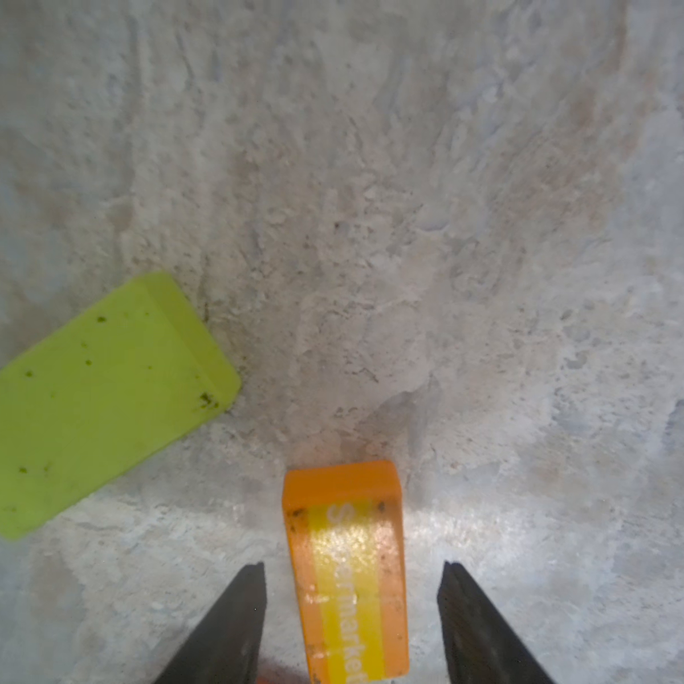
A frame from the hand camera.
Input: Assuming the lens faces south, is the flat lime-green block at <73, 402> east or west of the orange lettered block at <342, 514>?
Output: East
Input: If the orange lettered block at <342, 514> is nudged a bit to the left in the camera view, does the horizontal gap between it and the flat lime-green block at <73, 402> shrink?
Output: Yes
